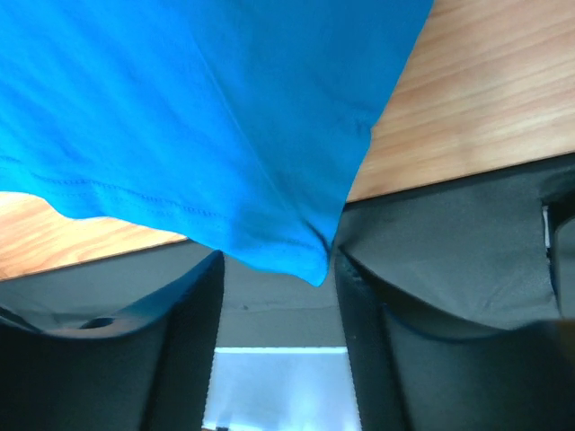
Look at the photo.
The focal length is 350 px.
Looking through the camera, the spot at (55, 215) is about 18 cm away.
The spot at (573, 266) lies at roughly 12 cm from the camera.
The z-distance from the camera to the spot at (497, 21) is 7 cm.
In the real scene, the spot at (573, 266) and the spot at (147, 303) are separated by 14 cm, point to point.
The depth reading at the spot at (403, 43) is 8 cm.
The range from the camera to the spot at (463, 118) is 9 cm.
